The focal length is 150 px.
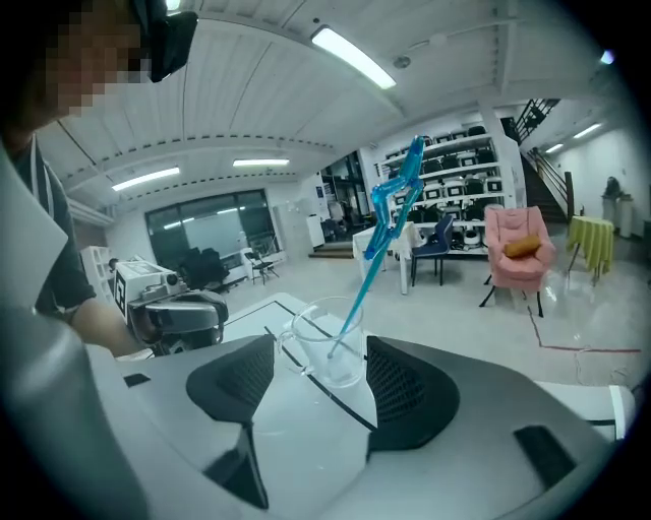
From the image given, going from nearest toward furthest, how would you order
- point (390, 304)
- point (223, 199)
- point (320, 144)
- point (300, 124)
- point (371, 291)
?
1. point (390, 304)
2. point (371, 291)
3. point (300, 124)
4. point (320, 144)
5. point (223, 199)

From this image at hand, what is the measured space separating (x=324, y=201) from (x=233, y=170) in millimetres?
3417

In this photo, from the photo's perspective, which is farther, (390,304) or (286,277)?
(286,277)

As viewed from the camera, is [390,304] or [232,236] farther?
[232,236]

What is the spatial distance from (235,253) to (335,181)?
4.512m

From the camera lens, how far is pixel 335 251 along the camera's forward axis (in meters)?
4.470

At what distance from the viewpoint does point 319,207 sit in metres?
5.676

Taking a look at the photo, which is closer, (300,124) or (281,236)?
(300,124)

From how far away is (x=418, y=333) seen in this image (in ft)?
3.554

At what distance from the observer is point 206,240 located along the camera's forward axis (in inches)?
142.40

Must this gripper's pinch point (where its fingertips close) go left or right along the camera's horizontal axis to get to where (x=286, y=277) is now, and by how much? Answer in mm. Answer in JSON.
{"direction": "left", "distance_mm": 863}

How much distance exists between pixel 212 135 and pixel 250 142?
69.7cm

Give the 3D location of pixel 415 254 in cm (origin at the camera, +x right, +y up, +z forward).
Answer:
(108.2, 6.9, 166.3)

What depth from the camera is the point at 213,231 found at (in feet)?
12.195

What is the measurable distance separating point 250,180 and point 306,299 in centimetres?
402.2

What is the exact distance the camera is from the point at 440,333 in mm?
996

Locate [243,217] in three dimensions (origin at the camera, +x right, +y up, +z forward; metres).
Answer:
(-2.446, 1.290, 4.272)

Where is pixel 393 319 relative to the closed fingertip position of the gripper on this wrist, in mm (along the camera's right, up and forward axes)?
(666, -515, 1238)

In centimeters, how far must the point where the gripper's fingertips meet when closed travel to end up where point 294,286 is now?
280.7

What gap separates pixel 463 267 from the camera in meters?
1.795

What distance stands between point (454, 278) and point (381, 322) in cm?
121.7

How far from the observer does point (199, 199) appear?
3.407 meters

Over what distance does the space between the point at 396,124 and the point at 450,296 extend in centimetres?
340.7

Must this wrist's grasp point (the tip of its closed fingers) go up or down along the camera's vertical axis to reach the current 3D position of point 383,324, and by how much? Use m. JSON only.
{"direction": "down", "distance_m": 0.548}

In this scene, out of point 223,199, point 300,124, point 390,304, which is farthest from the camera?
point 223,199

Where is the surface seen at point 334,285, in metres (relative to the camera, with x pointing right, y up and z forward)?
(0.162, -0.419, 2.465)

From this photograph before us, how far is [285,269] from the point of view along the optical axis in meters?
4.156
